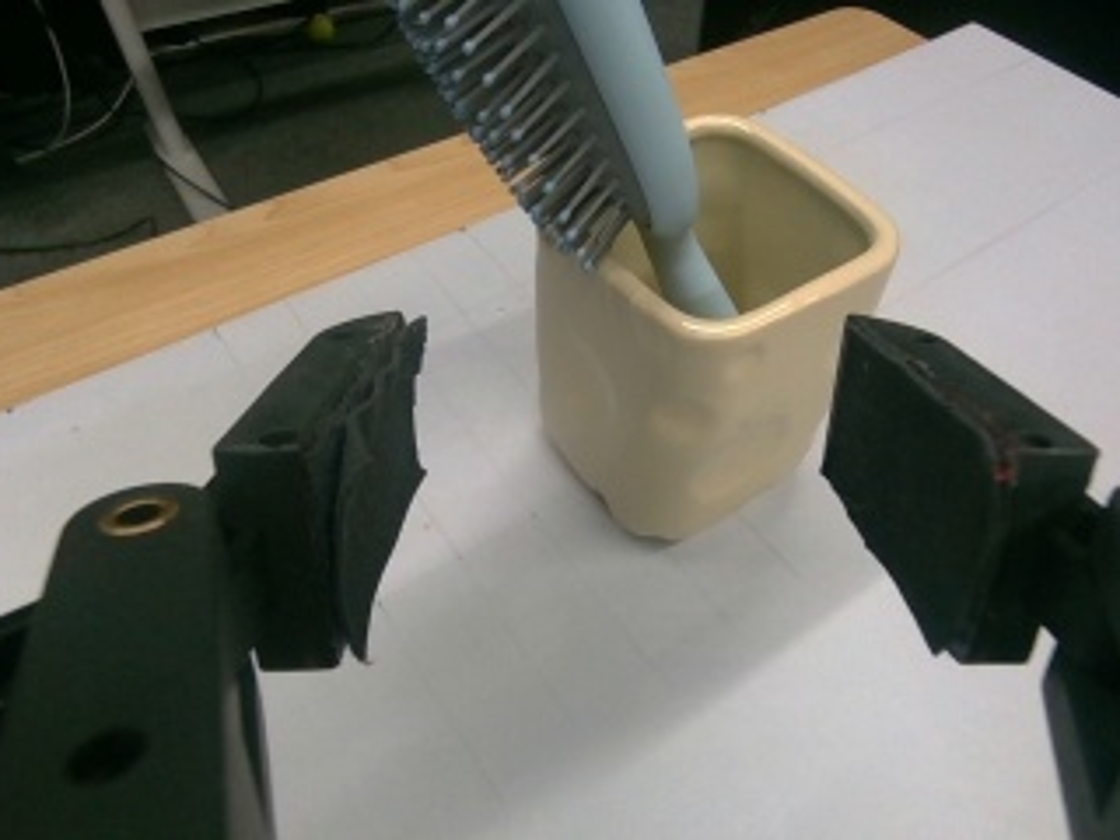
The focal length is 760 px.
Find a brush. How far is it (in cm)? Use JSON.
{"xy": [544, 71], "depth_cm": 14.7}
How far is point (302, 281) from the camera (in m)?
0.365
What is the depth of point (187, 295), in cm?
35.7
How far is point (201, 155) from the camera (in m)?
1.530
